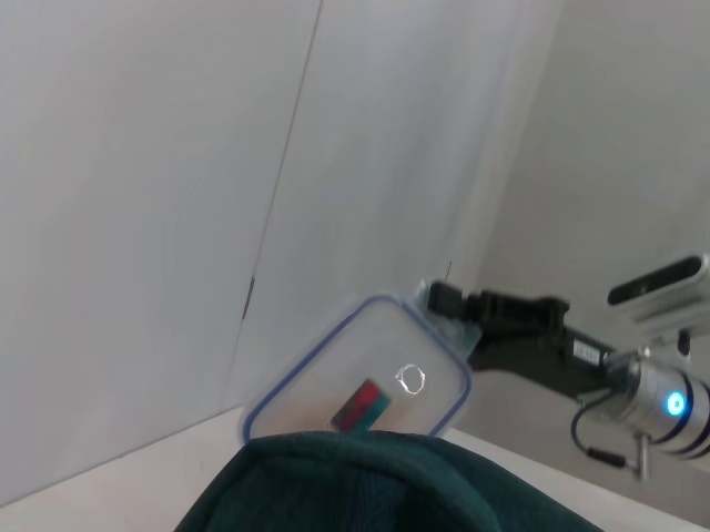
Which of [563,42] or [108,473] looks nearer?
[108,473]

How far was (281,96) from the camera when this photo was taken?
1.896 feet

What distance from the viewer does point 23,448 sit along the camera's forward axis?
17.28 inches

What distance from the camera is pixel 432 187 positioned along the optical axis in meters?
1.046

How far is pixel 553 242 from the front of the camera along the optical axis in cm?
156.6

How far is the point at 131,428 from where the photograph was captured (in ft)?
1.769

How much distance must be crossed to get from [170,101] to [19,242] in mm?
139

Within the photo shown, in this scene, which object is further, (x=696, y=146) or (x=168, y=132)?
(x=696, y=146)

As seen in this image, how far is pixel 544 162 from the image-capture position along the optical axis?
1563 mm

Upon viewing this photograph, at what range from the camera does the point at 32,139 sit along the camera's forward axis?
36.8 cm

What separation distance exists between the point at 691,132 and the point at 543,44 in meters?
0.370

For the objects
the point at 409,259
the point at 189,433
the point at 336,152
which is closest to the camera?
the point at 189,433

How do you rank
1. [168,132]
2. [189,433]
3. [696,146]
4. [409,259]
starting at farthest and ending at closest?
[696,146], [409,259], [189,433], [168,132]

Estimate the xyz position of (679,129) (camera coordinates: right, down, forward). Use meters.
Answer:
(0.711, -0.301, 1.463)

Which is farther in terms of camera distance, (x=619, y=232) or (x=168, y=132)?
(x=619, y=232)

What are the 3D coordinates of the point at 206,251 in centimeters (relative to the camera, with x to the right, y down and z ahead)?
(-11.5, -1.5, 55.1)

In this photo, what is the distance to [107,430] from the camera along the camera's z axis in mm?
512

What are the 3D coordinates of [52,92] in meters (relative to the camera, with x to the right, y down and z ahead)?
(-0.160, -0.096, 0.369)

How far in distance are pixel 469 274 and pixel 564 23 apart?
60.1 centimetres

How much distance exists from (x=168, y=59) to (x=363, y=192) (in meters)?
0.393

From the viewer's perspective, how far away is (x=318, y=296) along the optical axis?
788mm

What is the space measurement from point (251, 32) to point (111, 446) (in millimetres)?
333

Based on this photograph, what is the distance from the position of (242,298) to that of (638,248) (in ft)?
3.770
